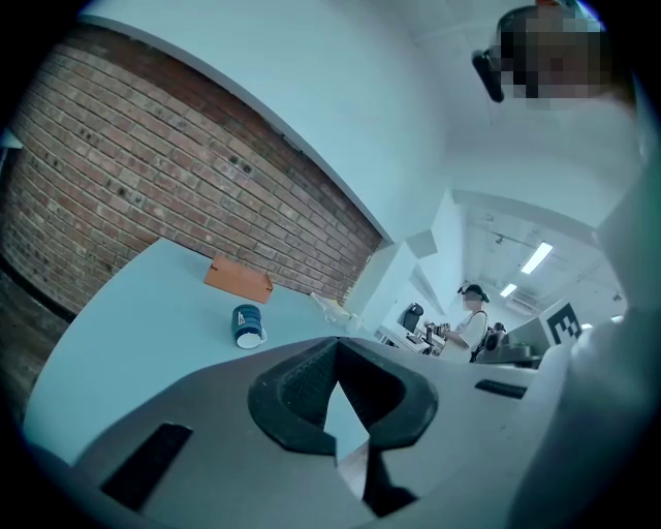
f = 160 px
(1) the point at (291, 209) or the point at (205, 353) nearer to camera
Solution: The point at (205, 353)
(2) Measure how far the point at (438, 306) and the point at (344, 286) are from each other.
Solution: 321.1 cm
(3) I wonder if the point at (320, 252) is further away from the camera than the point at (438, 306). Write 1 for yes and 0 for no.
Solution: 0
